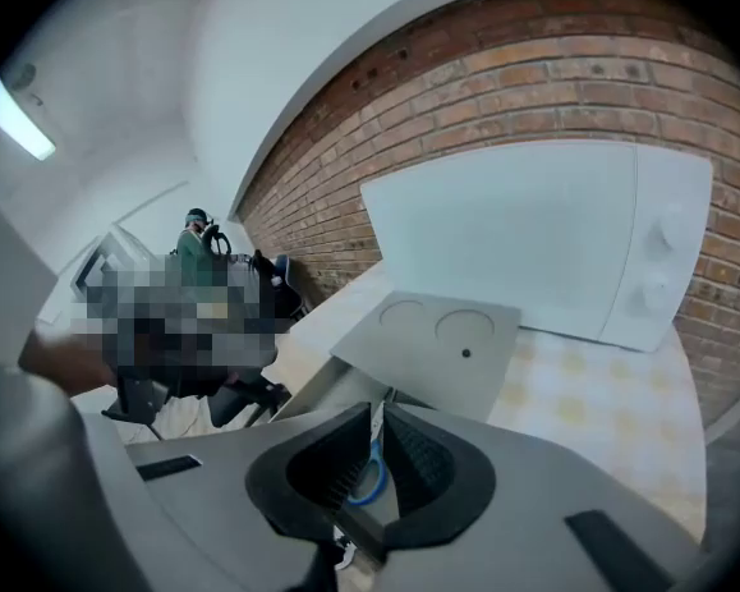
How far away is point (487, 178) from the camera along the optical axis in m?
0.184

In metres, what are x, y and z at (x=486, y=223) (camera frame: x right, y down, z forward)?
(0.144, -0.093, 0.214)

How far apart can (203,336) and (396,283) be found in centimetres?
32.4

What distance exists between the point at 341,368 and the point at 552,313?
0.335 metres

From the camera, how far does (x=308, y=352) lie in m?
0.411

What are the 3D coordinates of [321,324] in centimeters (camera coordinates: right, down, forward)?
(-12.6, 7.2, 49.2)

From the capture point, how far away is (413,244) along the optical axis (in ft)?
1.015

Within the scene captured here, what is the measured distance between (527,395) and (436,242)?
242 mm

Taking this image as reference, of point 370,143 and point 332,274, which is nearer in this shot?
point 370,143

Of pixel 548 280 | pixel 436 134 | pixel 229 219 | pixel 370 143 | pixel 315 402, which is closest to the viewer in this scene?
pixel 548 280

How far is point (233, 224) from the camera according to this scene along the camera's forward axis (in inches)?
85.73

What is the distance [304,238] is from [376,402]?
49.77 inches

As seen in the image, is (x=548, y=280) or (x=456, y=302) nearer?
(x=548, y=280)

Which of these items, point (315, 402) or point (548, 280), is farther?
point (315, 402)

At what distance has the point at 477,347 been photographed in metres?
0.216

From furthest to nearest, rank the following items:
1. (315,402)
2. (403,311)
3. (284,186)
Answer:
(284,186) → (403,311) → (315,402)

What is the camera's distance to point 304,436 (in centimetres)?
6.6

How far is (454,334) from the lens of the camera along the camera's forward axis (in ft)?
0.815

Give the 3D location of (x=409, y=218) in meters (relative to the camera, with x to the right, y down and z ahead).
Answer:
(0.060, -0.120, 0.285)

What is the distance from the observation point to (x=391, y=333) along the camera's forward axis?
29.8cm

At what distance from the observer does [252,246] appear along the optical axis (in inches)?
92.72

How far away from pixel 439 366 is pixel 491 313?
11.7cm
